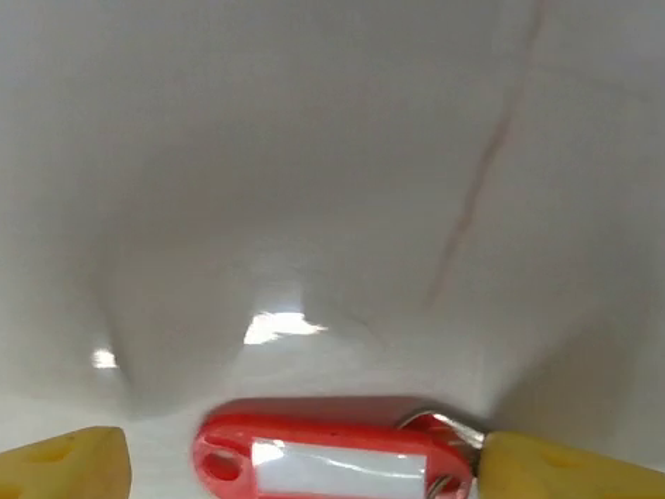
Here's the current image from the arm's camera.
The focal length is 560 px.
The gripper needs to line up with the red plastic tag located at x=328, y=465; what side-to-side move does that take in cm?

Right by 0.4cm

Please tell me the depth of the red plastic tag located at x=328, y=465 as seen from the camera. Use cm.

9.5cm

